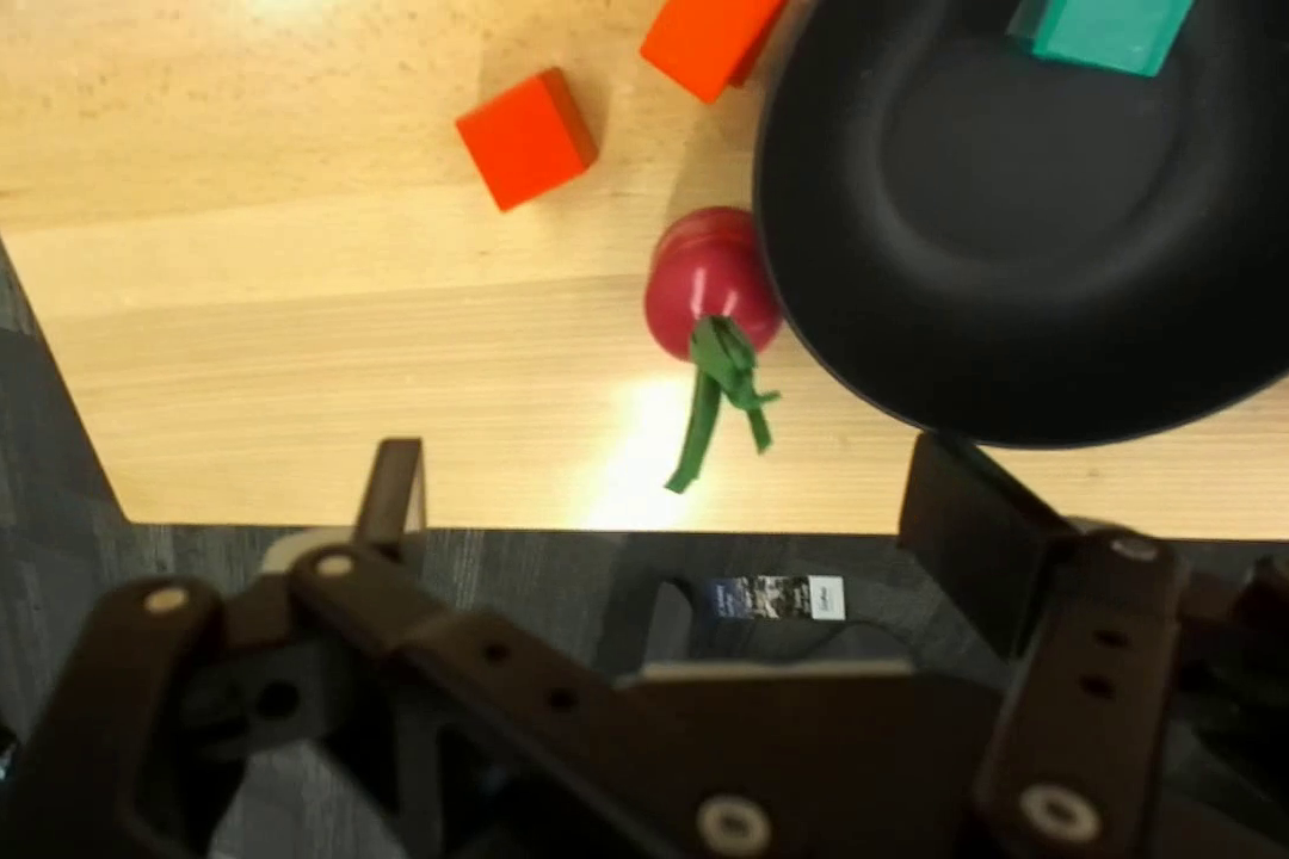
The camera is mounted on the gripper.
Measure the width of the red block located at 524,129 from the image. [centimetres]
4.1 cm.
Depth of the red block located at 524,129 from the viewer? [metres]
0.309 m.
